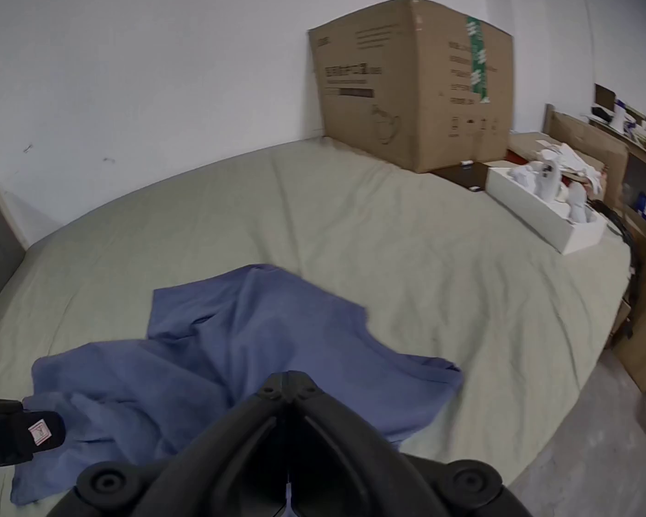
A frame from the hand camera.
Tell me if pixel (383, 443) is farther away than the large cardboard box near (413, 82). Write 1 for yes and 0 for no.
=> 0
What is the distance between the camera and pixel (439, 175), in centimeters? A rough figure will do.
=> ~68 centimeters.
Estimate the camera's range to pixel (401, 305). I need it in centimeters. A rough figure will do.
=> ~33 centimeters.
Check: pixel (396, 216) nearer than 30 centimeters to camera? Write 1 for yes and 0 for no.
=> 0
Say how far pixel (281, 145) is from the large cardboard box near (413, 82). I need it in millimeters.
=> ~619 millimeters.
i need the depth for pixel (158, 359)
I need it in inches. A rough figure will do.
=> ~10 inches.
